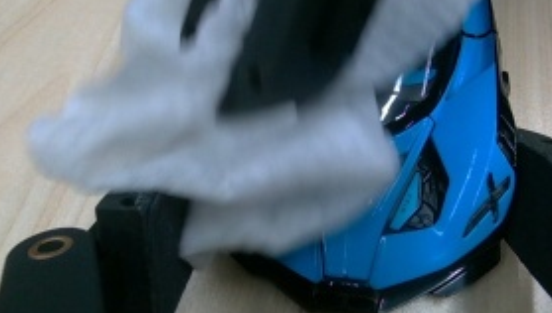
Judging by eye, the surface at <155, 151> is 2.5 inches from the camera.
The direct distance between the surface at <230, 48> and the surface at <155, 151> works out to 0.8 inches.
The distance between the lens and the surface at <143, 42> is 3.0 inches.
Comparing the surface at <277, 167> and the surface at <248, 266>, the smaller distance from the camera belongs to the surface at <277, 167>.
In the real scene, the surface at <248, 266> and the surface at <186, 141> are separated by 1.8 inches, point to point.
The surface at <186, 141> lies at roughly 2.6 inches from the camera.
The photo places the surface at <230, 48> at a depth of 2.8 inches.
The scene depth at the surface at <454, 270> is 3.0 inches.
